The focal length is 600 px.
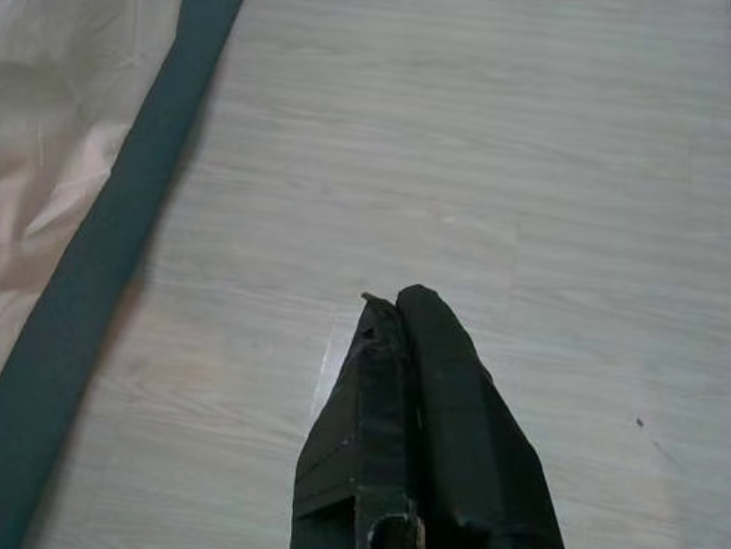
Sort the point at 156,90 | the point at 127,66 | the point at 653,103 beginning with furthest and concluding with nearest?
the point at 653,103
the point at 156,90
the point at 127,66

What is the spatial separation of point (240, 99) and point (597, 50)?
59.1 centimetres

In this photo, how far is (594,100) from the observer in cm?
95.6

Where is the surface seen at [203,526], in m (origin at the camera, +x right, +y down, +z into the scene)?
(-0.194, 0.302, 0.722)

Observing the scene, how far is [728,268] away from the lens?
82.9 centimetres

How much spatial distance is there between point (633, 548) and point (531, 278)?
33.7 cm

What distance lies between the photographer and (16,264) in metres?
0.56

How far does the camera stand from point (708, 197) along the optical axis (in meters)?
0.88

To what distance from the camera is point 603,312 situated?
0.81 m

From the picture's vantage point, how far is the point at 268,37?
40.77 inches

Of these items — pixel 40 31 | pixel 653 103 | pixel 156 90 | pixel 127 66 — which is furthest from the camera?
pixel 653 103

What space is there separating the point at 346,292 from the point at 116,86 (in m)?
0.39

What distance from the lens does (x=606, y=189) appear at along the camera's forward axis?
2.920ft

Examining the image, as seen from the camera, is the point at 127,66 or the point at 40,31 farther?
the point at 127,66

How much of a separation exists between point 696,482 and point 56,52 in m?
0.85

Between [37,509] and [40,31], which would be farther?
[37,509]

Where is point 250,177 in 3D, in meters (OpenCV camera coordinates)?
(-0.176, -0.148, 0.917)

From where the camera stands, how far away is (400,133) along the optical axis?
94.2 cm

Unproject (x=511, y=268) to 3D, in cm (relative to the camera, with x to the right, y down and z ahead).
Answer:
(19.9, -0.8, 84.0)

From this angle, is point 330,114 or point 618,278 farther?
point 330,114

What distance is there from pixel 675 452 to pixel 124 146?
76.3 centimetres

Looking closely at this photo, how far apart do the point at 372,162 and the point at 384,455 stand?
87.5 cm

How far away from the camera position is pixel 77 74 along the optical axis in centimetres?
64.0
